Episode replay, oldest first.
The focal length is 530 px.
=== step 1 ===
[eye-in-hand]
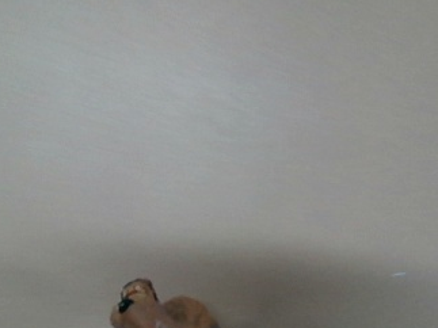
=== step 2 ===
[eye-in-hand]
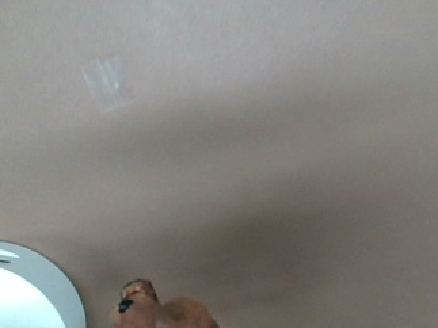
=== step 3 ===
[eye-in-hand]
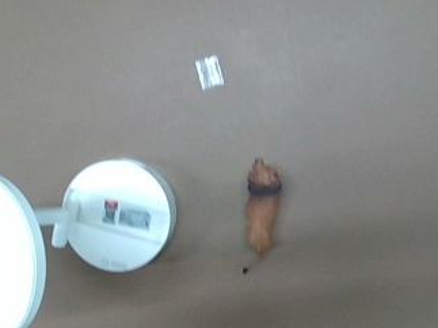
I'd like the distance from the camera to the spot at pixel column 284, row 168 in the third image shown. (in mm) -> 561 mm
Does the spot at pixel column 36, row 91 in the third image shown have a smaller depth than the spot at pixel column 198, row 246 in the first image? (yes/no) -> no
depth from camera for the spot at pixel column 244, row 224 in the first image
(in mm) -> 242 mm
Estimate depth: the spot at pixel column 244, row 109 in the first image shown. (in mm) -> 243 mm
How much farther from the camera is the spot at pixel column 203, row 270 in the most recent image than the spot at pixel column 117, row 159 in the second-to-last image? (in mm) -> 249 mm
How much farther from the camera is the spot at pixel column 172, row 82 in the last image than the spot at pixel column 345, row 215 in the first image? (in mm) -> 323 mm
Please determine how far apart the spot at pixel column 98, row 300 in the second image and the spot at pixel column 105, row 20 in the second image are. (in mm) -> 178 mm
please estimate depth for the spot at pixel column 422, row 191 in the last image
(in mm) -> 549 mm
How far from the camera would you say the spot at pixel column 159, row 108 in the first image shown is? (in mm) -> 243 mm
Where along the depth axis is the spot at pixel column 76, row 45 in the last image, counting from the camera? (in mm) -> 572 mm
